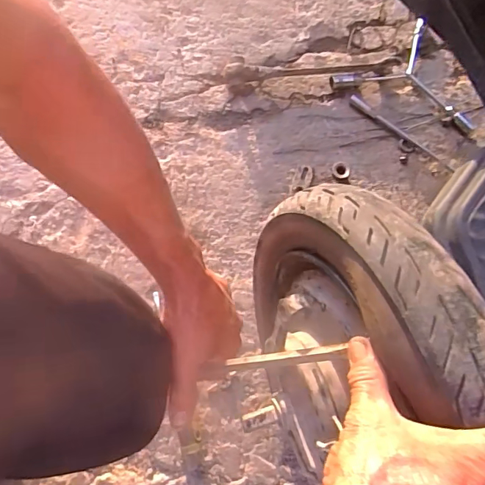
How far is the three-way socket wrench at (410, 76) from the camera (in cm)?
78.2
